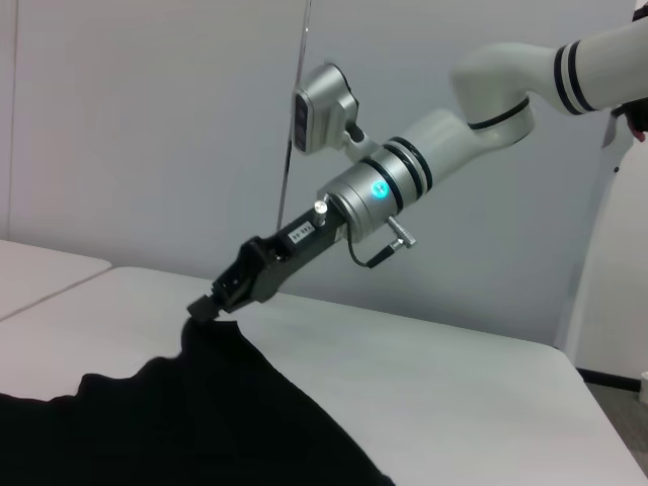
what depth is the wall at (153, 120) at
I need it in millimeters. approx. 782 mm
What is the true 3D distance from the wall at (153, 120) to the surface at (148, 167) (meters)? approx. 0.060 m
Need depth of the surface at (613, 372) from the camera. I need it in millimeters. approx. 1958 mm
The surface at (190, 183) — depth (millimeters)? approx. 793 mm
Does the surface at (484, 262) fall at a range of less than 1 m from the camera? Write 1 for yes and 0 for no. 1
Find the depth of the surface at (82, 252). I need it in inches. approx. 32.7 in
